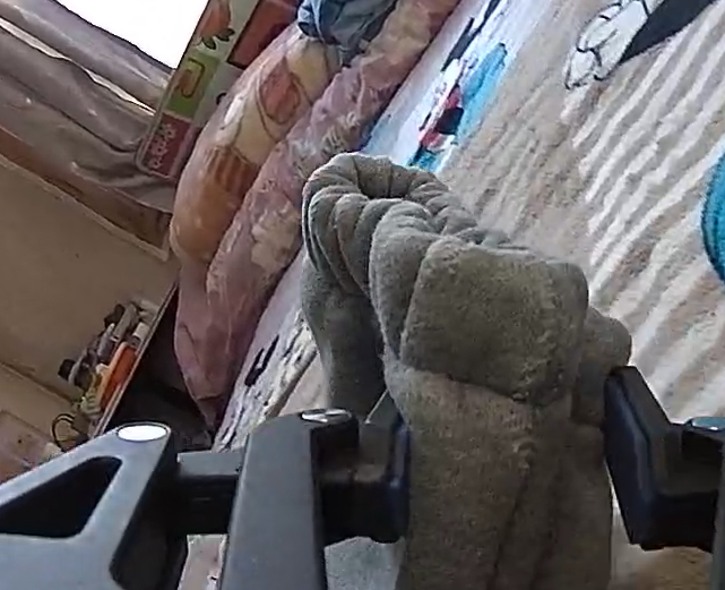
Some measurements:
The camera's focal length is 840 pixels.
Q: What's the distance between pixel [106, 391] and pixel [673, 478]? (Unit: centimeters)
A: 199.0 cm
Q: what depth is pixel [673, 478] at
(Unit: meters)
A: That's 0.092 m.
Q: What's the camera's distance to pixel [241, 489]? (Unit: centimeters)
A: About 8.6 cm.
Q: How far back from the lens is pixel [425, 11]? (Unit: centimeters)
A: About 119.8 cm.
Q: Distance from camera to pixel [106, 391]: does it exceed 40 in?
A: Yes
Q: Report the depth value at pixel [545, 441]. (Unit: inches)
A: Around 5.1 in.
